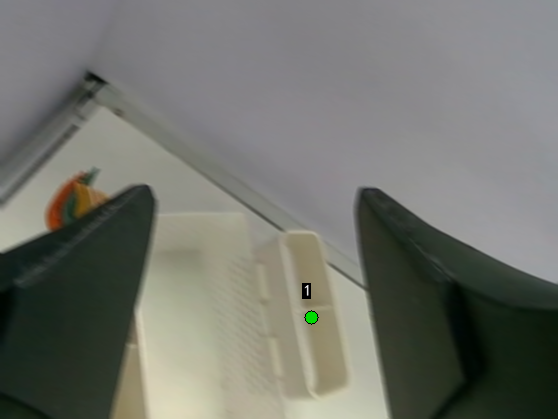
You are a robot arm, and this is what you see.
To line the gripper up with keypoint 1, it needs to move 3.5 cm right.
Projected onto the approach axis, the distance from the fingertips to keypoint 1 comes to 6.4 cm.
